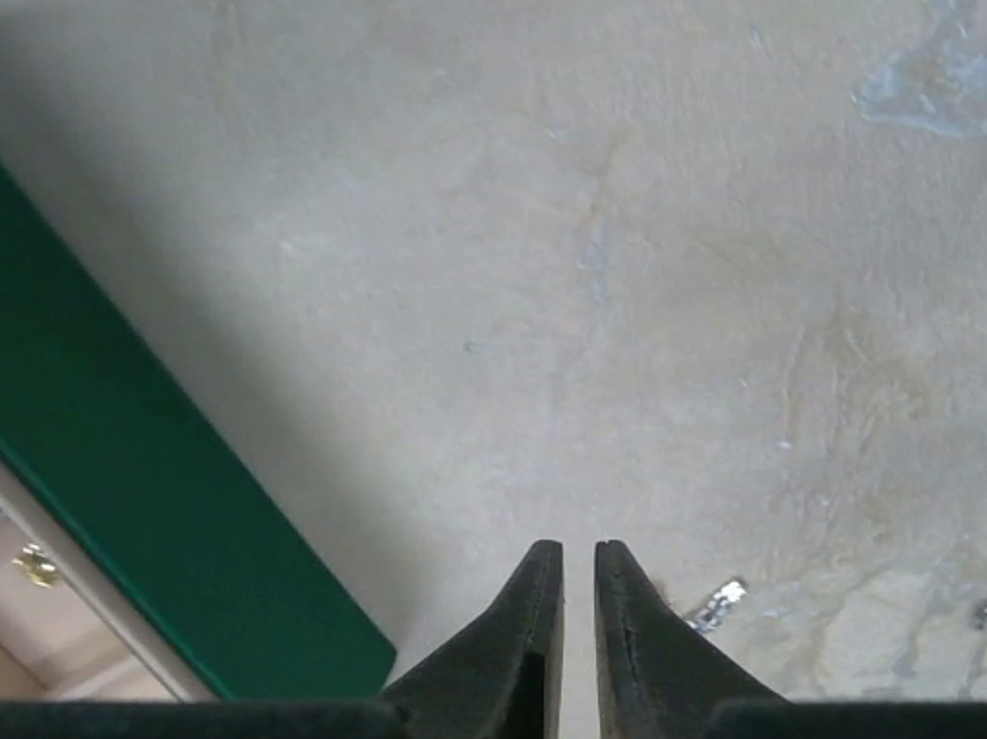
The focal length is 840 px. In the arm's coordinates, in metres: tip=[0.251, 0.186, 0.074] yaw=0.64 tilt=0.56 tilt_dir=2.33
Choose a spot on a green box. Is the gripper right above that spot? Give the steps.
Green box: at (43, 382)
Going straight down, the gripper lands at: (601, 443)
Error right in the picture ≈ -0.114 m
Error up in the picture ≈ 0.025 m
Picture right, in the arm's axes = (cos(yaw), sin(yaw)) = (cos(0.64), sin(0.64)) = (0.802, 0.597)
Picture up, in the arm's axes = (-sin(yaw), cos(yaw)) = (-0.597, 0.802)
Move = error right × picture right + error up × picture up = -0.114 × (0.802, 0.597) + 0.025 × (-0.597, 0.802) = (-0.106, -0.048) m
New position = tip + move = (0.251, 0.186) + (-0.106, -0.048) = (0.145, 0.138) m
Length of the move = √((-0.106)² + (-0.048)²) = 0.116 m
Lined up (within 0.02 m)? 0.116 ≥ 0.02, so no
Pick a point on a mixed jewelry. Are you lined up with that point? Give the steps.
Mixed jewelry: at (711, 606)
Going straight down, the gripper lands at: (601, 443)
Error right in the picture ≈ 0.030 m
Error up in the picture ≈ -0.047 m
Picture right, in the arm's axes = (cos(yaw), sin(yaw)) = (cos(0.64), sin(0.64)) = (0.802, 0.597)
Picture up, in the arm's axes = (-sin(yaw), cos(yaw)) = (-0.597, 0.802)
Move = error right × picture right + error up × picture up = 0.030 × (0.802, 0.597) + (-0.047) × (-0.597, 0.802) = (0.052, -0.020) m
New position = tip + move = (0.251, 0.186) + (0.052, -0.020) = (0.303, 0.166) m
Length of the move = √(0.052² + (-0.020)²) = 0.056 m
Lined up (within 0.02 m)? 0.056 ≥ 0.02, so no
